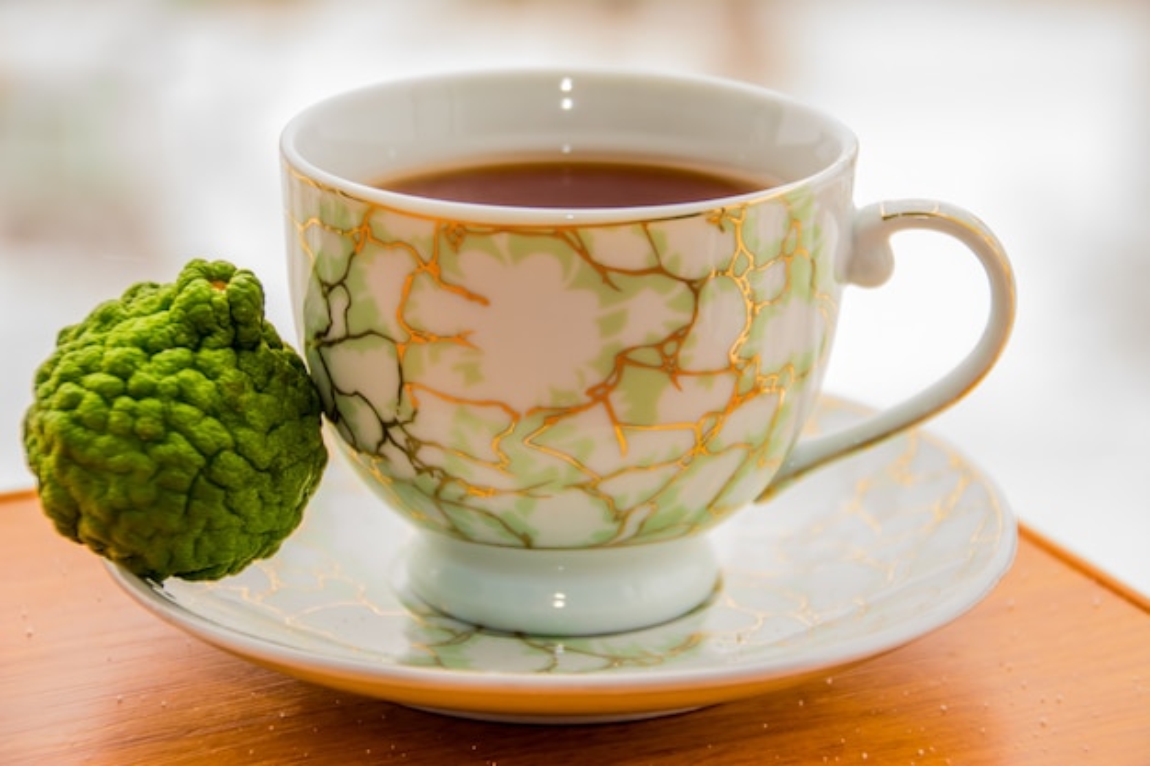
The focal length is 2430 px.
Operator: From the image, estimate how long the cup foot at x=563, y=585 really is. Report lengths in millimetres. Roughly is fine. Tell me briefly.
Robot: Roughly 50 mm at its longest.
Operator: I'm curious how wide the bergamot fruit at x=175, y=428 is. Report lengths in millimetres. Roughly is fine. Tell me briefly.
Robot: About 49 mm.
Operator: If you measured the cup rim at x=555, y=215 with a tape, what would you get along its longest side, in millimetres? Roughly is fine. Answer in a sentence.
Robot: It's 84 mm long.
